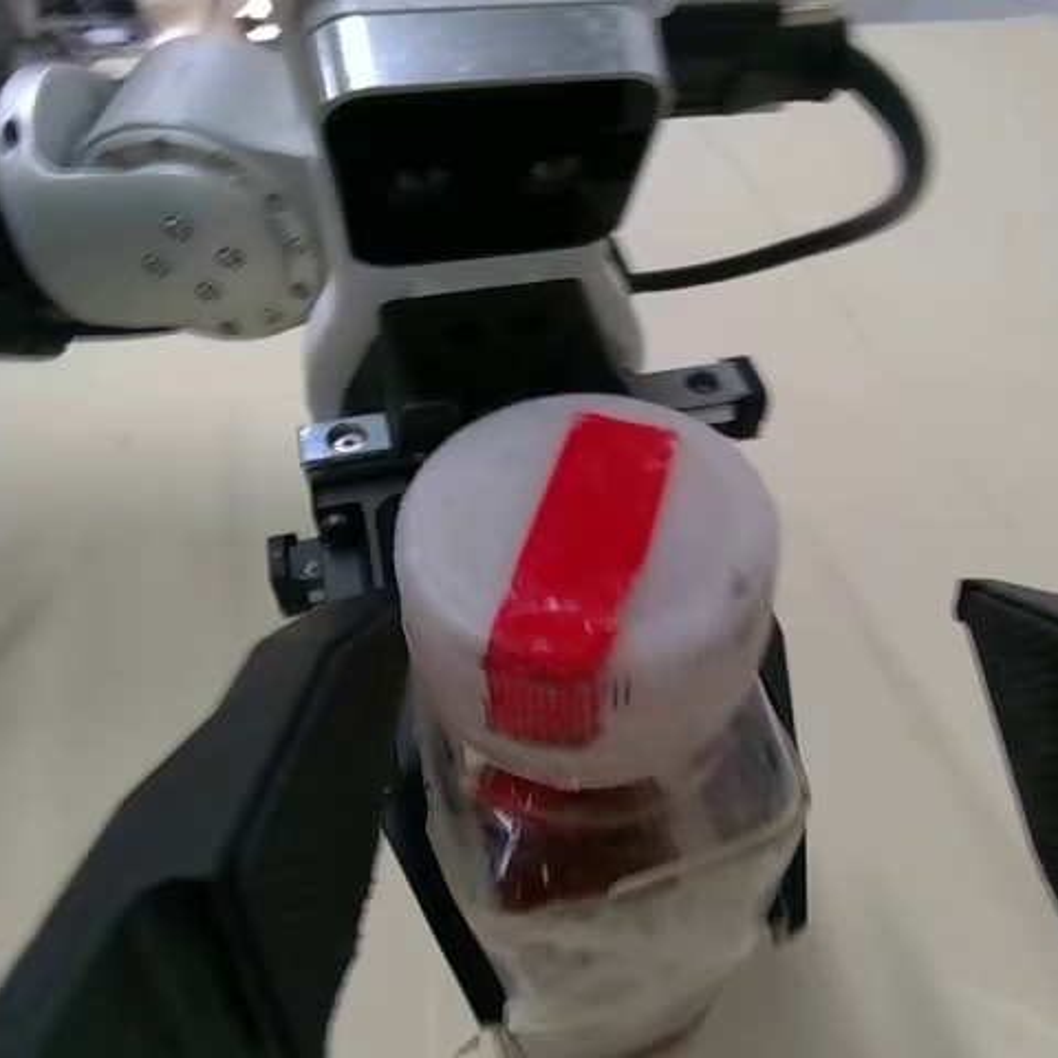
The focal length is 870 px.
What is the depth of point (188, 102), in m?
0.198
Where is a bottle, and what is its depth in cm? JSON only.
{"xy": [589, 538], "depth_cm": 8.6}
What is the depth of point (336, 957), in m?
0.071
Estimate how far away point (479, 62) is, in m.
0.101
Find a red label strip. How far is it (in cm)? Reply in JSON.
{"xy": [556, 629], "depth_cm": 8.0}
